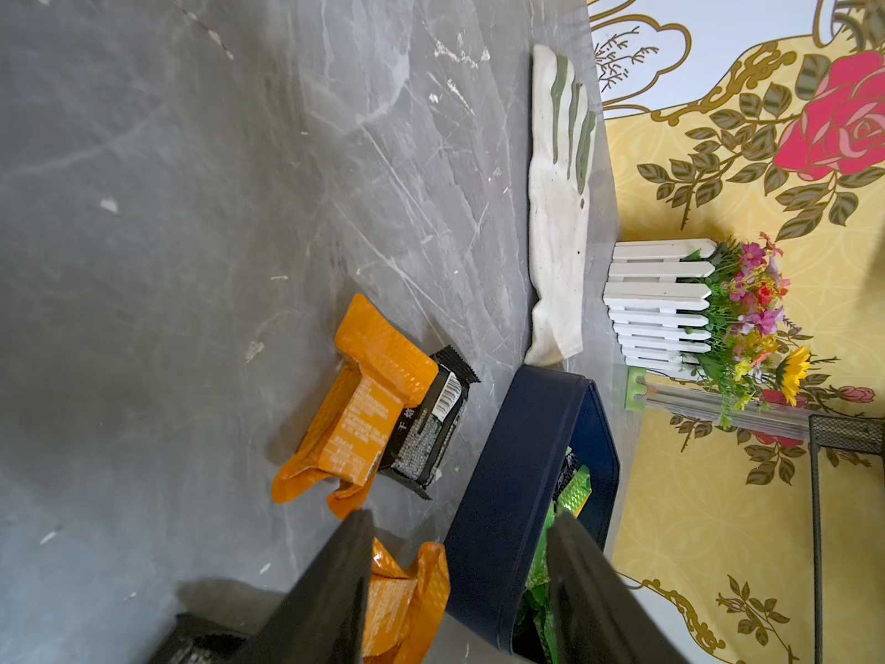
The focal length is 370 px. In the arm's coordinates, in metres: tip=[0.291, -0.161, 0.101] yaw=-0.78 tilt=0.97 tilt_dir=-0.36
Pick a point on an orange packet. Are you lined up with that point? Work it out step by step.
Orange packet: at (386, 377)
Where the gripper would land, going straight down: (266, 434)
Error right in the image ~ 0.058 m
Error up in the image ~ 0.012 m
Image right, in the arm's axes = (cos(yaw), sin(yaw)) = (cos(-0.78), sin(-0.78)) = (0.711, -0.703)
Image up, in the arm's axes = (-sin(yaw), cos(yaw)) = (0.703, 0.711)
Move = error right * image right + error up * image up = 0.058 * (0.711, -0.703) + 0.012 * (0.703, 0.711) = (0.050, -0.032) m
Goal = tip + move = (0.291, -0.161) + (0.050, -0.032) = (0.341, -0.193) m
Length of the move = sqrt(0.050**2 + (-0.032)**2) = 0.059 m
Lined up (within 0.02 m)? 0.059 >= 0.02, so no
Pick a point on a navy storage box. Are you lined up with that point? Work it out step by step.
Navy storage box: at (552, 416)
Where the gripper would land, going straight down: (266, 434)
Error right in the image ~ 0.191 m
Error up in the image ~ -0.039 m, ignoring height (the point only appears above the landing spot because of the viewpoint)
Image right, in the arm's axes = (cos(yaw), sin(yaw)) = (cos(-0.78), sin(-0.78)) = (0.711, -0.703)
Image up, in the arm's axes = (-sin(yaw), cos(yaw)) = (0.703, 0.711)
Move = error right * image right + error up * image up = 0.191 * (0.711, -0.703) + (-0.039) * (0.703, 0.711) = (0.108, -0.162) m
Goal = tip + move = (0.291, -0.161) + (0.108, -0.162) = (0.399, -0.323) m
Length of the move = sqrt(0.108**2 + (-0.162)**2) = 0.195 m
Lined up (within 0.02 m)? 0.195 >= 0.02, so no
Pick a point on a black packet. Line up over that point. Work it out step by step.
Black packet: at (427, 423)
Where the gripper would land, going straight down: (266, 434)
Error right in the image ~ 0.080 m
Error up in the image ~ -0.015 m, ignoring height (the point only appears above the landing spot because of the viewpoint)
Image right, in the arm's axes = (cos(yaw), sin(yaw)) = (cos(-0.78), sin(-0.78)) = (0.711, -0.703)
Image up, in the arm's axes = (-sin(yaw), cos(yaw)) = (0.703, 0.711)
Move = error right * image right + error up * image up = 0.080 * (0.711, -0.703) + (-0.015) * (0.703, 0.711) = (0.046, -0.067) m
Goal = tip + move = (0.291, -0.161) + (0.046, -0.067) = (0.337, -0.228) m
Length of the move = sqrt(0.046**2 + (-0.067)**2) = 0.081 m
Already lined up (within 0.02 m)? 0.081 >= 0.02, so no
